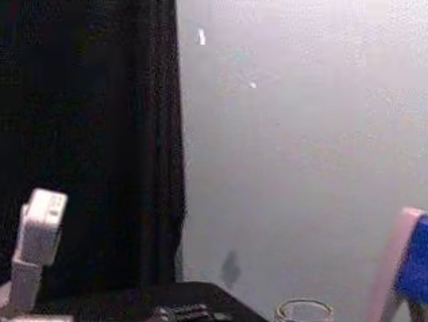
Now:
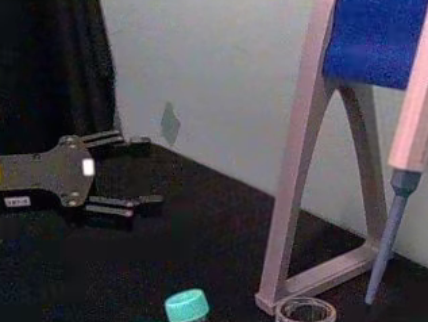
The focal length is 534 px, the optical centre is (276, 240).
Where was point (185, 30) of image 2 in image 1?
[260, 195]
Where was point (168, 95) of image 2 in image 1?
[233, 245]
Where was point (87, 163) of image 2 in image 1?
out of view
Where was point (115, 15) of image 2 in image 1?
[195, 167]
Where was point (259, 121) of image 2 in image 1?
[319, 288]
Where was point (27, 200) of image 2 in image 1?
out of view
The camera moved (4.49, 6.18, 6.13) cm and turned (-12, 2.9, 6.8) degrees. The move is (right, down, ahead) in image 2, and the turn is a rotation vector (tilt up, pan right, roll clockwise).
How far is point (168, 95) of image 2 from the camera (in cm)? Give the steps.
Match in image 1: (233, 245)
Lens distortion: small
Without the rotation = (233, 245) rotated by (12, -2.9, -6.8) degrees = (199, 139)
Parallax in y = 139 − 95 = 44 px
Pixels from centre = 139 − 240 = -101 px
Depth = (focal length × move down − pixels from centre × move ahead) ÷ parallax = (534 × 6.18 − (-101) × 6.13) ÷ 44 = (3300.12 − (-619.13)) ÷ 44 = 3919.25 ÷ 44 = 89.1 cm
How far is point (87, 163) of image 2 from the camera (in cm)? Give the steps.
Match in image 1: out of view, so can't triangulate
Estimated depth ≈ 44.5 cm
